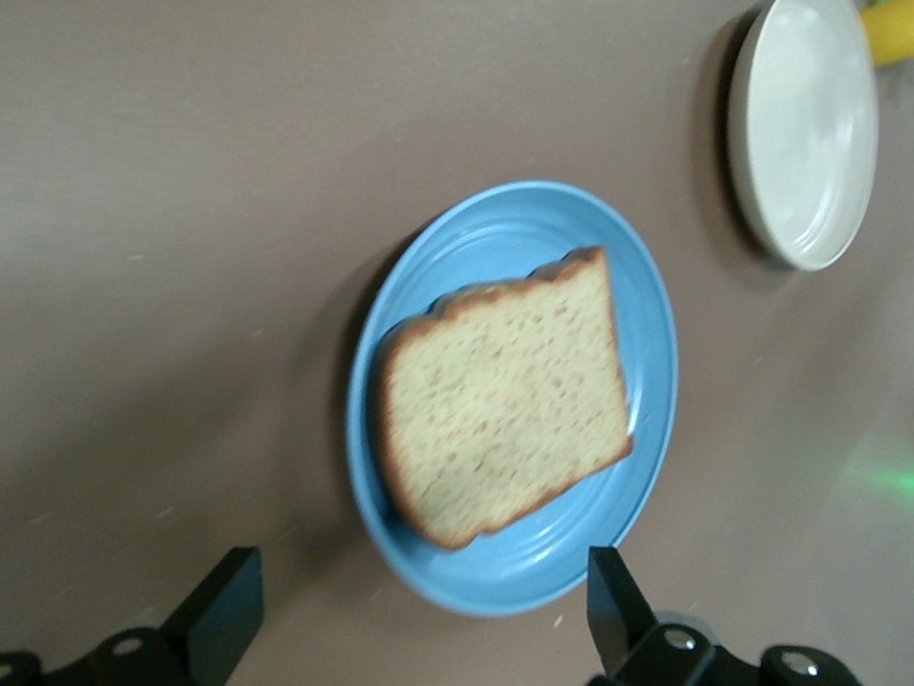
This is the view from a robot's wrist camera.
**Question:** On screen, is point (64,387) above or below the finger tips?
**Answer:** above

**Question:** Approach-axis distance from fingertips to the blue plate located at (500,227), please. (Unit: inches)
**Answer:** 3.9

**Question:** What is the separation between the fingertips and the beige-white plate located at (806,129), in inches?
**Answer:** 17.3

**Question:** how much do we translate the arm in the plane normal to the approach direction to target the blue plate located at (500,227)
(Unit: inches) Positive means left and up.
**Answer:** -1.1, 4.3

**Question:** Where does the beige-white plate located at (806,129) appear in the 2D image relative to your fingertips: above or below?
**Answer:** above

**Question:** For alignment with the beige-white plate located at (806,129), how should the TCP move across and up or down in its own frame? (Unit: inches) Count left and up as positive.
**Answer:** -10.8, 8.2

